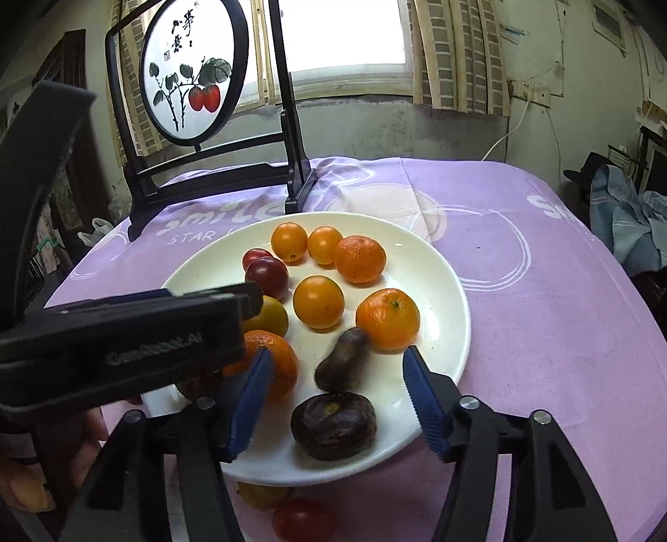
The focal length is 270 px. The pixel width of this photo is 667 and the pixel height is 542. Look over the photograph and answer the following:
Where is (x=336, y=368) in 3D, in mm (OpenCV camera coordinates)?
(1, 52, 136)

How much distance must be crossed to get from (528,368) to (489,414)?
0.398ft

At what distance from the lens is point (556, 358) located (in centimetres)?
14.0

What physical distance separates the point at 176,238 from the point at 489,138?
105.1cm

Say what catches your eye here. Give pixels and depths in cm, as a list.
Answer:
- stained wall (380, 128): 88.1 cm

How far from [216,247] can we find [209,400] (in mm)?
217

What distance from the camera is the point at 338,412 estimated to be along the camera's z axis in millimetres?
116

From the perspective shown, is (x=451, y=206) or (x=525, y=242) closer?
(x=525, y=242)

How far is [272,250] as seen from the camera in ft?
0.854

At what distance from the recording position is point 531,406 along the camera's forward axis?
0.121m

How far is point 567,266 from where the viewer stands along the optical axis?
205mm

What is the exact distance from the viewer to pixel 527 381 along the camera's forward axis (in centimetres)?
13.6

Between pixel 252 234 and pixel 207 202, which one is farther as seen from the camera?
pixel 207 202

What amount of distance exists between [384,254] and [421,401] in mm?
148

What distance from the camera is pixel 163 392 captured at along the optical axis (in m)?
0.142

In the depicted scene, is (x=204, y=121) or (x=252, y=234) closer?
(x=252, y=234)

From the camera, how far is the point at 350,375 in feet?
0.455

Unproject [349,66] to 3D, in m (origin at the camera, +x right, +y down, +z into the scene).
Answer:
(0.055, -0.755, 0.766)
